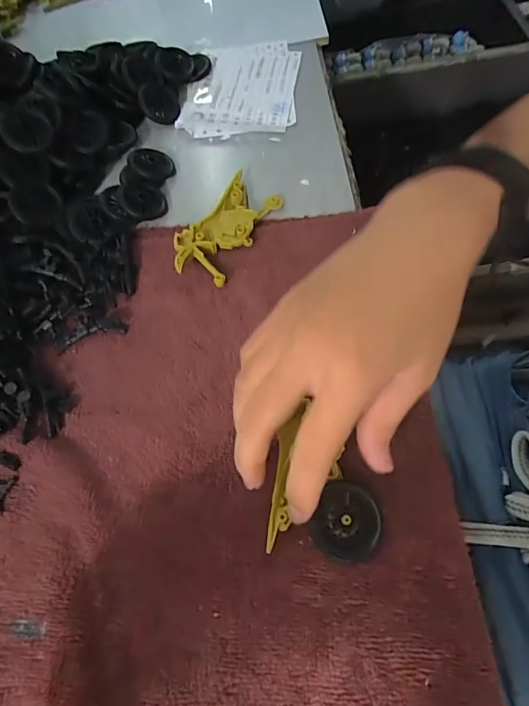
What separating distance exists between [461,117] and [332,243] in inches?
19.56

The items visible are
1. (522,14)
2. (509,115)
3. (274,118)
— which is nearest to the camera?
(509,115)

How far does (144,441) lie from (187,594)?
0.278 ft

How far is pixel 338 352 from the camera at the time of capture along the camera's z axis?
0.170 meters

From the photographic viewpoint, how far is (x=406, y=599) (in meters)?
0.216

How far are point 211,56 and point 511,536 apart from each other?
1.691 ft

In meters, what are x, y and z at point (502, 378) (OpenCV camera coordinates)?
(0.226, 0.023, 0.408)

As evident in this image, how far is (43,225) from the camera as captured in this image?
31.8 centimetres

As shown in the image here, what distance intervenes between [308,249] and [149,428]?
0.165 meters

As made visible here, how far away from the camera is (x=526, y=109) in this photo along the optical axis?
26.3 centimetres

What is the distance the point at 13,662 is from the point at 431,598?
0.693 ft

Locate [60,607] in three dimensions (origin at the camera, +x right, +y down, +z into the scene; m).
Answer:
(-0.105, 0.129, 0.224)

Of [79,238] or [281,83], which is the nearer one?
[79,238]

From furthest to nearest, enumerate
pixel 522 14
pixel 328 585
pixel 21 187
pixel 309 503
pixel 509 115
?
1. pixel 522 14
2. pixel 21 187
3. pixel 509 115
4. pixel 328 585
5. pixel 309 503

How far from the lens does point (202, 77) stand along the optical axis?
0.408 metres

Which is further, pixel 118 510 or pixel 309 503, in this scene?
pixel 118 510

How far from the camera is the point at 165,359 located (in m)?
0.281

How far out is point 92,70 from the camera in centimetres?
36.6

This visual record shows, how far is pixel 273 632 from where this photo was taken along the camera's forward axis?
0.217 meters

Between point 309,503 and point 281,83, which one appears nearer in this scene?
point 309,503

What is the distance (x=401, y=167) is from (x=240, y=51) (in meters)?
0.293

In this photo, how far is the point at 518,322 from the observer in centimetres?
63.8

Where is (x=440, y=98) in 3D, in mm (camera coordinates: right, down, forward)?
(262, -380, 612)
